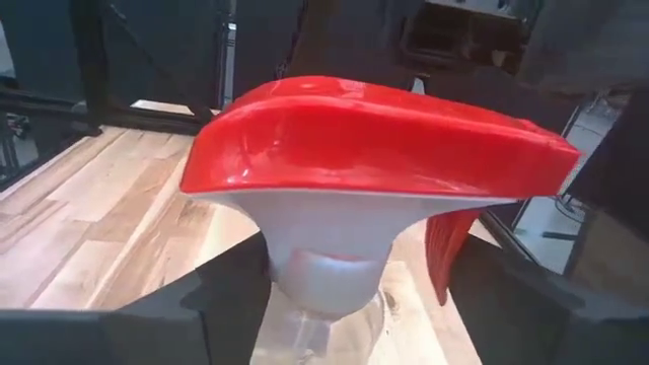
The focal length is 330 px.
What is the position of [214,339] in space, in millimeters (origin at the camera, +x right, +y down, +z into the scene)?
(-21, 29, 62)

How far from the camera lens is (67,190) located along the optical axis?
44.7cm

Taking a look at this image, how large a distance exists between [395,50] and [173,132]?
2.048ft

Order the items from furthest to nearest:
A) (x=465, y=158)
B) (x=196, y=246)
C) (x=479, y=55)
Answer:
1. (x=196, y=246)
2. (x=479, y=55)
3. (x=465, y=158)

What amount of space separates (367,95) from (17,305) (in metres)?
0.390

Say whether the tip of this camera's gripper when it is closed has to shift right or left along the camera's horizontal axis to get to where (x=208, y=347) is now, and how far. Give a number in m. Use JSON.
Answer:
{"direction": "left", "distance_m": 0.032}

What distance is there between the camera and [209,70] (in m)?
1.311

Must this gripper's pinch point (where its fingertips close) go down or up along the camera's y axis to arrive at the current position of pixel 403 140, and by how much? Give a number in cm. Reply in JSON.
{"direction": "up", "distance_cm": 2.7}

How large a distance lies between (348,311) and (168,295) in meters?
0.048

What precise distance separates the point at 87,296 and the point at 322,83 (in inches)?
14.16

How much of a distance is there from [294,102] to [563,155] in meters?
0.052

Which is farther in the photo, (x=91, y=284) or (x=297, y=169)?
(x=91, y=284)

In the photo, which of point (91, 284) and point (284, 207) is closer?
point (284, 207)

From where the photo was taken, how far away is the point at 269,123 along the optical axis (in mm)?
64

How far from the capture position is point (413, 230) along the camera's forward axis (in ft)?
1.689

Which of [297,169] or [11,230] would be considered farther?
[11,230]

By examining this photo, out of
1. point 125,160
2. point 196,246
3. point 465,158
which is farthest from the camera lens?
point 125,160

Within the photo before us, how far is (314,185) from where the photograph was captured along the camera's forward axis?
6.4 cm

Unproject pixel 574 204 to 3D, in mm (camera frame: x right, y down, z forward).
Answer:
(1857, 148, 2423)

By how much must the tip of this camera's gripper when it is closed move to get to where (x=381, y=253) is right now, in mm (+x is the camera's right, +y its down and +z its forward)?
(3, -1, -27)

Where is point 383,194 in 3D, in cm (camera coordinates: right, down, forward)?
(1.1, 0.2, 6.5)

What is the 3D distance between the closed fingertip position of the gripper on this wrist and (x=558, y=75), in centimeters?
10.7

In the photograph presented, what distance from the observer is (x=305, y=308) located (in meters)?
0.091

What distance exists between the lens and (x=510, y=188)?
0.212 ft

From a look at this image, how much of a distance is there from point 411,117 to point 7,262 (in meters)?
0.444

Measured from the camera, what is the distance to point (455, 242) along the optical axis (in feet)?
0.300

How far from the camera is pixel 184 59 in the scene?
50.73 inches
